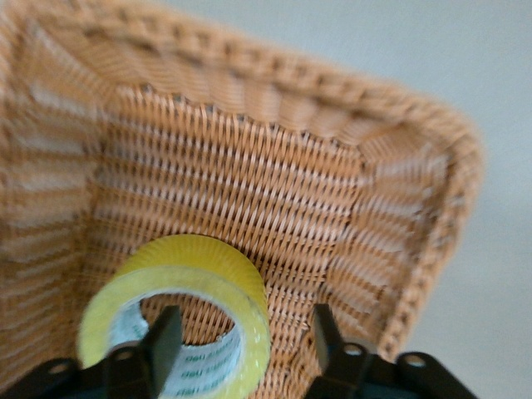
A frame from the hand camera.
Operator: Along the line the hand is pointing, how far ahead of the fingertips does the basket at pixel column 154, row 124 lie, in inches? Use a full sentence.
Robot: The approach-axis offset between the TCP and the basket at pixel column 154, row 124 is 2.0 inches.
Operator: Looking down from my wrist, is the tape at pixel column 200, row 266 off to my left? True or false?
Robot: True
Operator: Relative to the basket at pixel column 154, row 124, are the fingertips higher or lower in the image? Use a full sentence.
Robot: The fingertips are lower in the image.
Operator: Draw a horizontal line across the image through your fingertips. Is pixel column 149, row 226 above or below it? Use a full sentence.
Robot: Pixel column 149, row 226 appears above the fingertips in the image.
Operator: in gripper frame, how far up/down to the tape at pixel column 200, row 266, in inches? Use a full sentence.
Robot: The gripper's vertical error to the tape at pixel column 200, row 266, expressed in its own frame, is 0.8 inches up.
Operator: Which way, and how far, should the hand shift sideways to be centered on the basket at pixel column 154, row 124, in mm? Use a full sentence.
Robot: Measured sideways from the fingers, the position of the basket at pixel column 154, row 124 is 60 millimeters to the left.
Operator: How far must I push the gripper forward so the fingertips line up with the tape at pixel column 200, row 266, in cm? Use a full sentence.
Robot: Measured along the approach axis, the fingertips are short of the tape at pixel column 200, row 266 by 1.9 centimeters.
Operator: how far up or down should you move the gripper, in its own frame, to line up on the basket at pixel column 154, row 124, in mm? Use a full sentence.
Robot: For the arm to point straight at the basket at pixel column 154, row 124, its up/down shift in gripper coordinates is 103 millimeters up.
